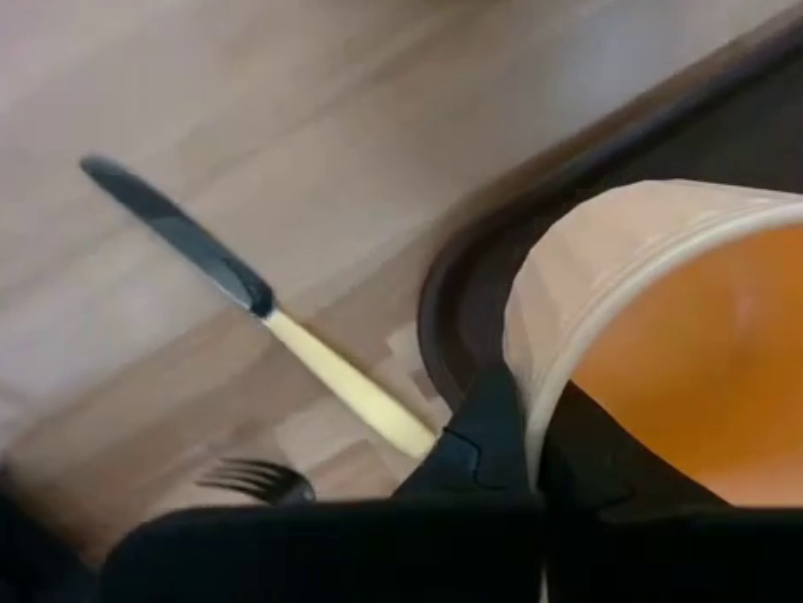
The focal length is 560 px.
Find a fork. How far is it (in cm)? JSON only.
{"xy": [269, 482], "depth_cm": 31.2}
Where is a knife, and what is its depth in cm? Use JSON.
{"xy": [154, 208], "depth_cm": 26.0}
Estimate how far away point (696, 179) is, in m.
0.291
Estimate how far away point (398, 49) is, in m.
0.254
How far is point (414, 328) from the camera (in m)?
0.297
